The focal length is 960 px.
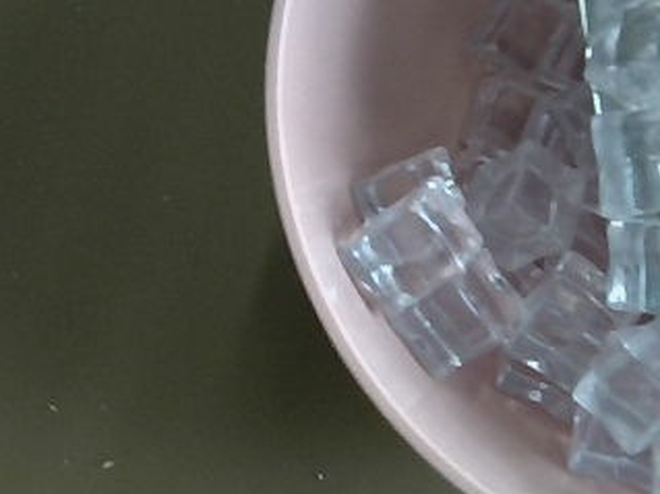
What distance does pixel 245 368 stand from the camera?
0.293 metres

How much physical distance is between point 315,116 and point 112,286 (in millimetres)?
113

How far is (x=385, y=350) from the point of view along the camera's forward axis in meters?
0.211

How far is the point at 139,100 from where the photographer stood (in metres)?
0.307

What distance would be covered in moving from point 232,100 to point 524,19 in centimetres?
9.5

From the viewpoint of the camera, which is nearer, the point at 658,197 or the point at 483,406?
the point at 658,197

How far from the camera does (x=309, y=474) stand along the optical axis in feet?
0.939

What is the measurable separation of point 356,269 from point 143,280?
102 millimetres

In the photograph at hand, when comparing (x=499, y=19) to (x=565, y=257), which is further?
(x=499, y=19)

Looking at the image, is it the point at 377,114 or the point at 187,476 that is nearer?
the point at 377,114

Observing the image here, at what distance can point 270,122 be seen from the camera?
197 millimetres

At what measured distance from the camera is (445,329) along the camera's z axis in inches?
8.91

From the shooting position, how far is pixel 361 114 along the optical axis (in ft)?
0.795

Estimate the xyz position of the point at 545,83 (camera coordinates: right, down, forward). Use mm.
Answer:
(57, -43, 252)

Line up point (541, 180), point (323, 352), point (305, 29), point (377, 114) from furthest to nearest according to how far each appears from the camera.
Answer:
point (323, 352) > point (377, 114) > point (541, 180) > point (305, 29)

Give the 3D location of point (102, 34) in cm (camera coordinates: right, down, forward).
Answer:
(-7.2, -6.8, 31.2)

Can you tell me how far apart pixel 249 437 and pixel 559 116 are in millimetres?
134

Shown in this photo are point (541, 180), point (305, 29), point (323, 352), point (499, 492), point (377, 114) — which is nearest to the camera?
point (499, 492)

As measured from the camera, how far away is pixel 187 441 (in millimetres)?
292

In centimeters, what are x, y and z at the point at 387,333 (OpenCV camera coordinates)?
(1.3, 2.0, 22.1)

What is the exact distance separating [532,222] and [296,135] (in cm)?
6.3

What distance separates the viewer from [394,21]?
249 millimetres

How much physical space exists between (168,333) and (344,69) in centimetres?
10.9
